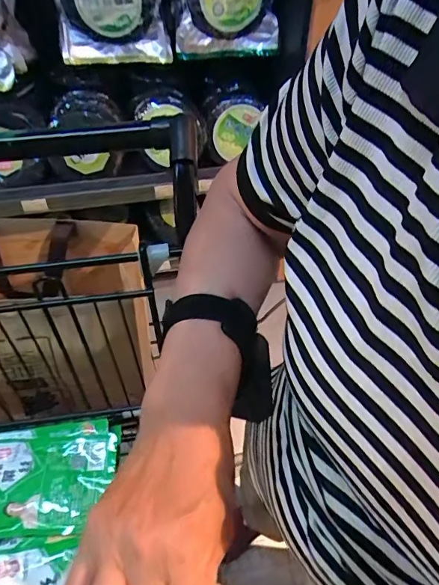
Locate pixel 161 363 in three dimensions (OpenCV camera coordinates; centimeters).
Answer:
(-3.7, 4.5, 28.5)

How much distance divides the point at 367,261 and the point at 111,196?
3.816ft

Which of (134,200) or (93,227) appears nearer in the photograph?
(93,227)

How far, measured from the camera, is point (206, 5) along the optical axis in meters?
0.931

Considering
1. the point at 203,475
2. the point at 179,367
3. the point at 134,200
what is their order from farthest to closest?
1. the point at 134,200
2. the point at 179,367
3. the point at 203,475

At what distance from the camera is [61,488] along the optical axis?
1.679 feet

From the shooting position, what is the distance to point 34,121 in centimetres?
137.5

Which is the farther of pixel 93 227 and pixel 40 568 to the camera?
pixel 93 227

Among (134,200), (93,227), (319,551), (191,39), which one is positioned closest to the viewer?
(319,551)

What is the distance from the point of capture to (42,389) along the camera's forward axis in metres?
0.599

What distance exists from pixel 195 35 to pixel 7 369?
82.3cm

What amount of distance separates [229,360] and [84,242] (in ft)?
1.223

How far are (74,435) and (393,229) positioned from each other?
1.595 ft

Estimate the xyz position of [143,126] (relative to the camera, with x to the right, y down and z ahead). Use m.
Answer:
(-0.075, -0.163, 0.436)

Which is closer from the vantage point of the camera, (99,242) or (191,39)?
(99,242)

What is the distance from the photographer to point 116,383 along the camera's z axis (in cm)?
59.5

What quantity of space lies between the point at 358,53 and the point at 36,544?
544 mm

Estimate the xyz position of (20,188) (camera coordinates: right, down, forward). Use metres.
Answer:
(-0.557, -0.293, 1.254)

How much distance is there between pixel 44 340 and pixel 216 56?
820mm

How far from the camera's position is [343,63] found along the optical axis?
9.24 inches

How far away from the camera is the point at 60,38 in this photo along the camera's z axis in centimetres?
98.1

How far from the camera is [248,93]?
1141 millimetres

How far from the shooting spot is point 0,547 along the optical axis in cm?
48.1
